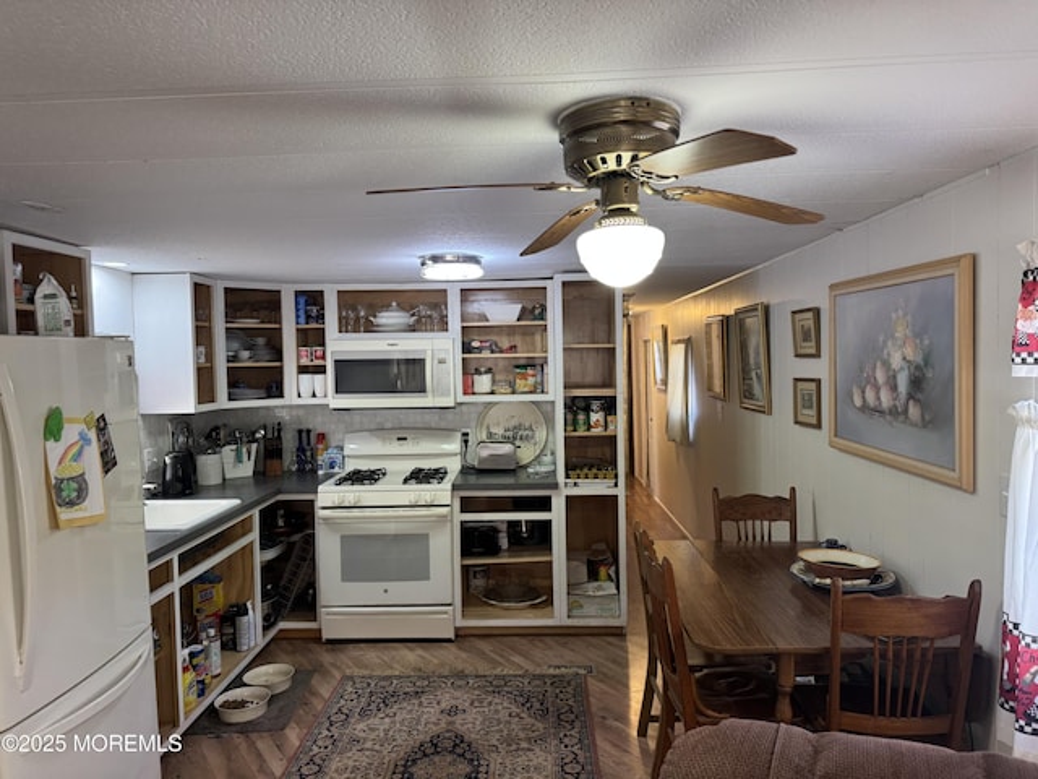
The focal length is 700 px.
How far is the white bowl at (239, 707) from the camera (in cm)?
326.5
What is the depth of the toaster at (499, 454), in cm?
434.8
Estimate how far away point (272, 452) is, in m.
4.59
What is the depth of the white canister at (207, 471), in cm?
422.7
